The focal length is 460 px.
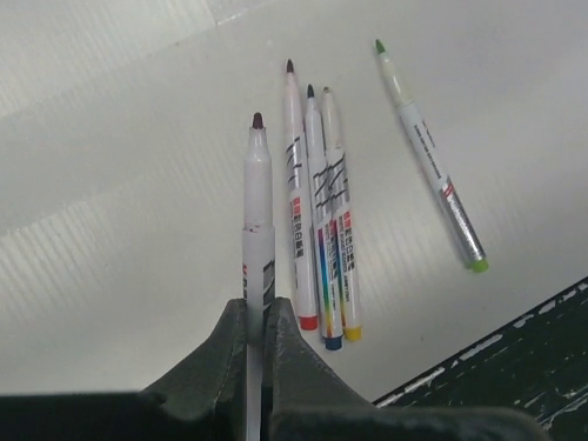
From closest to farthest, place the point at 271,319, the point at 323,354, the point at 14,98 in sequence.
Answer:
the point at 271,319, the point at 14,98, the point at 323,354

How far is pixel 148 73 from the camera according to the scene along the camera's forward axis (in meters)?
0.215

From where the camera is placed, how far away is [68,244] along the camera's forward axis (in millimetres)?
213

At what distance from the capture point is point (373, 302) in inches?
9.70

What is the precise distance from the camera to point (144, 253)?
0.722ft

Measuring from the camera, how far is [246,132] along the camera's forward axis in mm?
226

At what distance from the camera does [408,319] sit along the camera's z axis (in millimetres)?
251

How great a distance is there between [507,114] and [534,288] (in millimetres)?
102

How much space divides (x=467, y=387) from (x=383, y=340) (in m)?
0.060

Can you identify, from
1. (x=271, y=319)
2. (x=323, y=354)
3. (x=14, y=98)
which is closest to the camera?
(x=271, y=319)

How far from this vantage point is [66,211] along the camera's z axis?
21.2 centimetres

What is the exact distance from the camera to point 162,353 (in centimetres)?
22.5

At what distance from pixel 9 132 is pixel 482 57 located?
240mm

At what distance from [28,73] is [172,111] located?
6.5cm

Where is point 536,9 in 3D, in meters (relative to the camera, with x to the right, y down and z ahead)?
(0.134, -0.116, 0.255)

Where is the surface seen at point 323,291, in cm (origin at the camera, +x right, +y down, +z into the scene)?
(1.5, 3.6, 23.1)

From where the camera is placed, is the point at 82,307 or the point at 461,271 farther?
the point at 461,271

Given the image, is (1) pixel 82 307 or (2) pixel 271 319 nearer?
(2) pixel 271 319

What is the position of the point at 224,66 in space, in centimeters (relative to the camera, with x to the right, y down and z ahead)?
(-3.4, -7.4, 22.2)

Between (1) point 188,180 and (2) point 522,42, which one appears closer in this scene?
(1) point 188,180

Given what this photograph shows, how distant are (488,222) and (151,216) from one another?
18.2 centimetres

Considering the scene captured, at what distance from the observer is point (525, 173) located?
26.0cm

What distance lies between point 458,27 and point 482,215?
102mm
